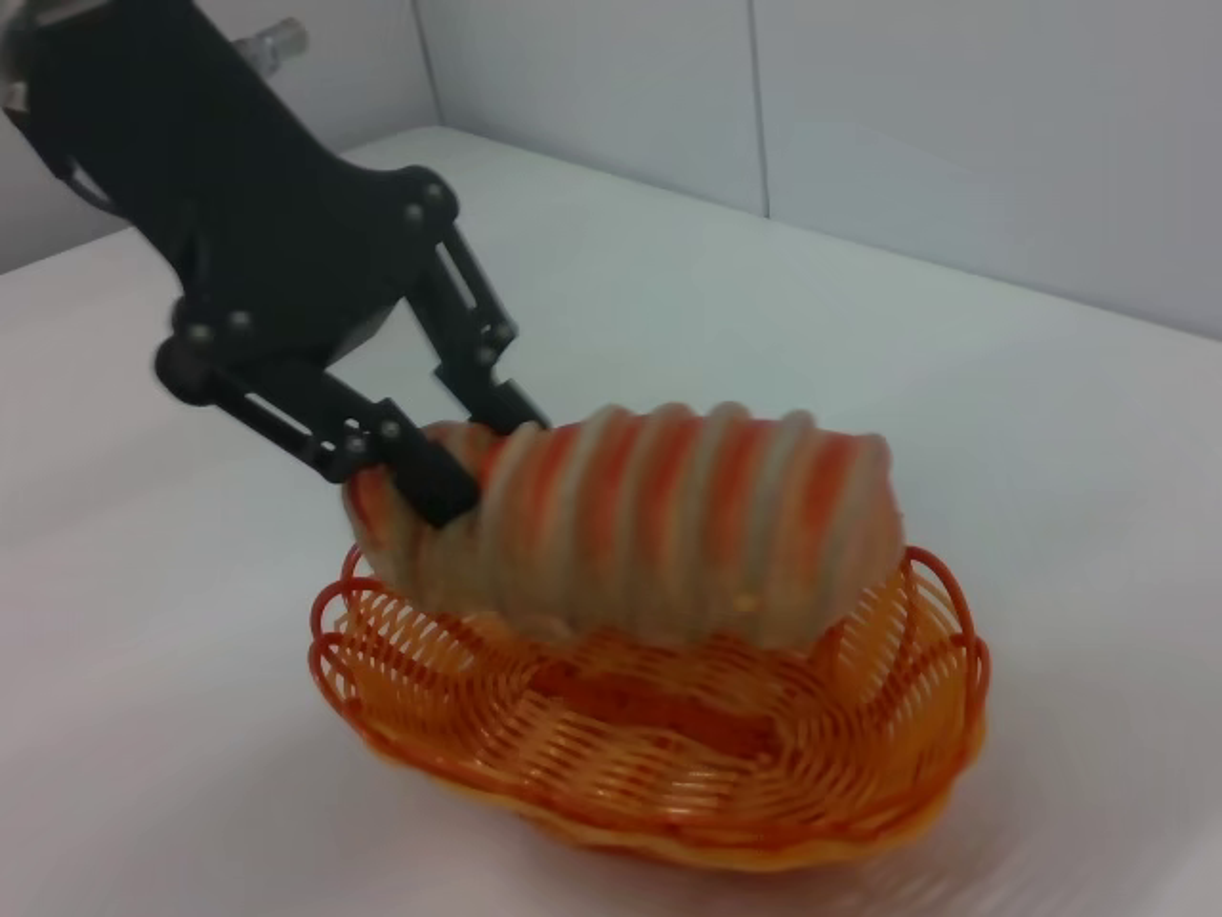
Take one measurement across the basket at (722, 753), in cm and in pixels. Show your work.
Physical span: about 16.3 cm
Edge pixels: (337, 709), (982, 709)
Span in pixels = 982 - 337 = 645 px
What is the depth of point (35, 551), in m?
0.491
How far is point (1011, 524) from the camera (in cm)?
40.0
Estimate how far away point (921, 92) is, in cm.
53.8
